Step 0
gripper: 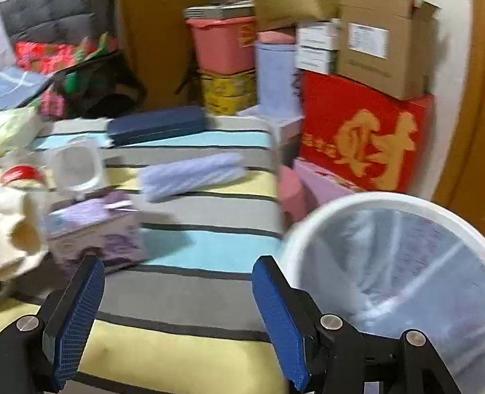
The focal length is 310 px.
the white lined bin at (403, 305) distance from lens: 32 centimeters.
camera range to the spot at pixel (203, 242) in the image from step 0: 25 centimeters.
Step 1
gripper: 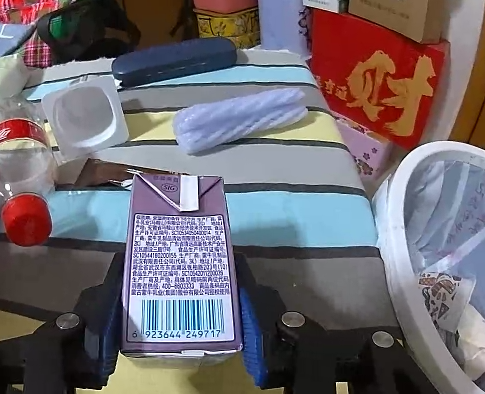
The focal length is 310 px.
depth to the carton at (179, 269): 9 centimeters.
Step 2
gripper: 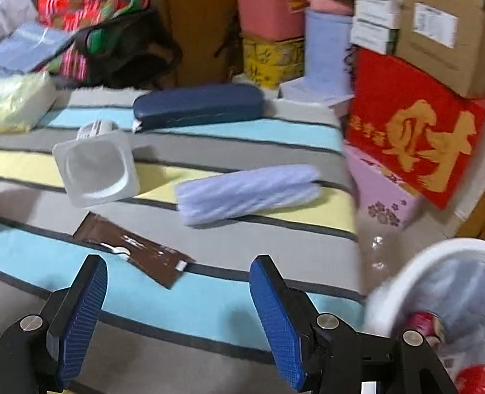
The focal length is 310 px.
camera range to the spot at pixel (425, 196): 75 centimeters.
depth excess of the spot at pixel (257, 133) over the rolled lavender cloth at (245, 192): 10 centimeters.
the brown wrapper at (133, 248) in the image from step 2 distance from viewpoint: 20 centimeters.
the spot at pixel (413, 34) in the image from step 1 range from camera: 56 centimeters.
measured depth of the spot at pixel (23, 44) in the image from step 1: 51 centimeters.
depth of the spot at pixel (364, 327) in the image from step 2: 16 centimeters.
